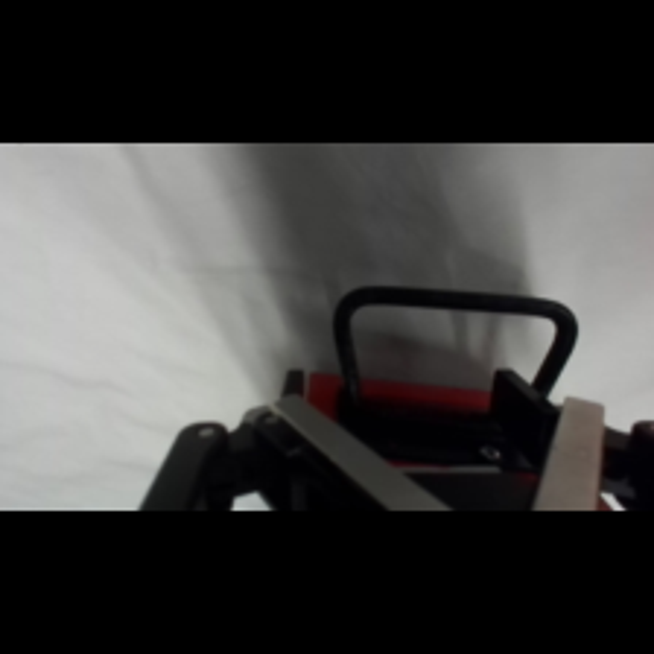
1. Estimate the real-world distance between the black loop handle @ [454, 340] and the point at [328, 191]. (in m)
0.104m
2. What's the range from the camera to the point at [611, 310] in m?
0.187m
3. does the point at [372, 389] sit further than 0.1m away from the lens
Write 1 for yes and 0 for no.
1
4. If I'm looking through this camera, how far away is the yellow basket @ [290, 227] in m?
not in this picture
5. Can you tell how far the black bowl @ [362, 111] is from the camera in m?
black bowl not found
